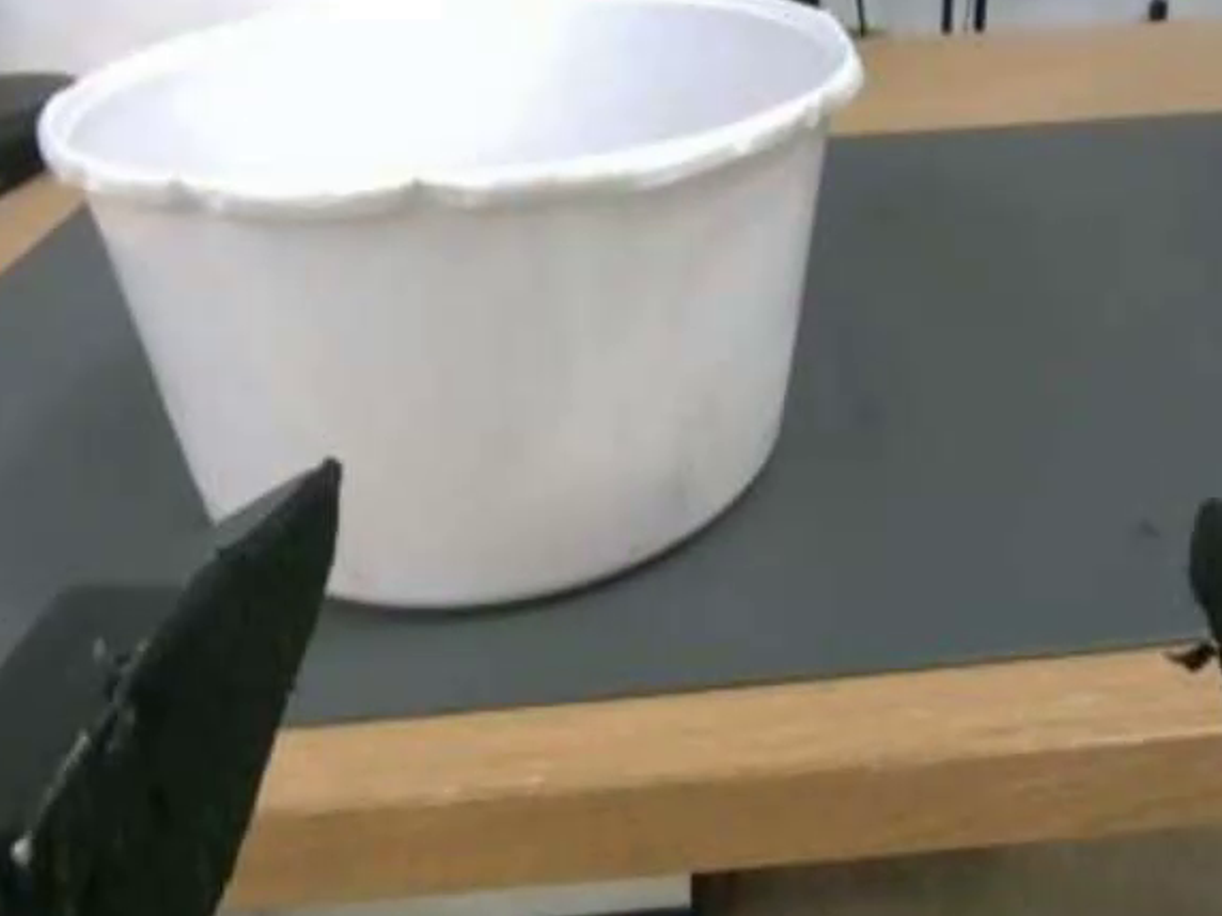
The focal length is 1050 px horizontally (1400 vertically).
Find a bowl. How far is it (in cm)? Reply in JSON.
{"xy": [466, 278], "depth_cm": 22.5}
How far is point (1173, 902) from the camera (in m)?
1.194
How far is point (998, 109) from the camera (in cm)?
62.4
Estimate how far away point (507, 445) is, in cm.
24.9
